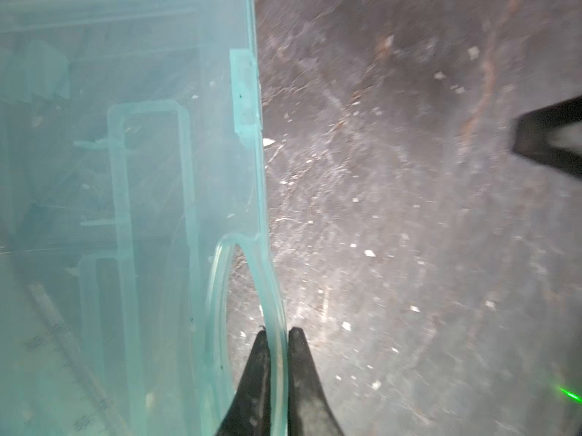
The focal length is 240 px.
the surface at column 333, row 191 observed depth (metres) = 0.171
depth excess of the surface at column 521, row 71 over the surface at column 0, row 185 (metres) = 0.123
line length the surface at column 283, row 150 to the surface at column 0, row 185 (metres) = 0.148
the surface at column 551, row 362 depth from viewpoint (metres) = 0.242
